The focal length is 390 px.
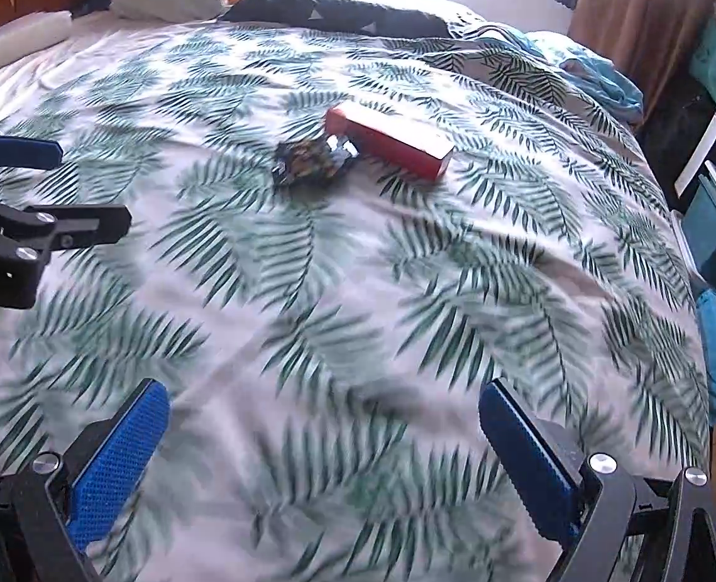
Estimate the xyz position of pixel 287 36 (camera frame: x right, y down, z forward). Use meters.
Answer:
(-0.145, -0.568, 0.722)

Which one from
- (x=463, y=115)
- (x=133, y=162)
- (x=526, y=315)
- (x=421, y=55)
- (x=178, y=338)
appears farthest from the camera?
(x=421, y=55)

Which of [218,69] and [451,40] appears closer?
[218,69]

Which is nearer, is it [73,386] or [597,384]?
[73,386]

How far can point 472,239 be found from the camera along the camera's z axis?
1.087 ft

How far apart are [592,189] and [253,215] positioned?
434 mm

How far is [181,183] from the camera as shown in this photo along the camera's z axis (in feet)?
1.098

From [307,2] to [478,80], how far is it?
511 millimetres

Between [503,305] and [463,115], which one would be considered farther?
[463,115]

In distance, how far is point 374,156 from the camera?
1.292 feet

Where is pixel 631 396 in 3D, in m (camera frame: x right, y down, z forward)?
(0.224, 0.087, 0.249)

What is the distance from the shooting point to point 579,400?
0.239m

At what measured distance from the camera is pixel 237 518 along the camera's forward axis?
16.9 cm

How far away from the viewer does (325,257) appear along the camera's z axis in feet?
0.966

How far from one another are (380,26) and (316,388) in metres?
0.862

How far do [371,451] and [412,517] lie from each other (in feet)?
0.148

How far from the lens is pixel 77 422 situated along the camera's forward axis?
179 millimetres

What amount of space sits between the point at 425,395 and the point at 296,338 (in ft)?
0.294

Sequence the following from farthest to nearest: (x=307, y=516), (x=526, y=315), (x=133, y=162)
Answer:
(x=133, y=162) → (x=526, y=315) → (x=307, y=516)

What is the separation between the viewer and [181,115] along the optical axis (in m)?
0.421

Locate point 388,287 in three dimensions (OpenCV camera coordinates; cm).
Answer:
(2.3, -0.2, 28.5)

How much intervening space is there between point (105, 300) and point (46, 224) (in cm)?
15.7

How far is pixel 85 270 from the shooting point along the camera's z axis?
0.251 m
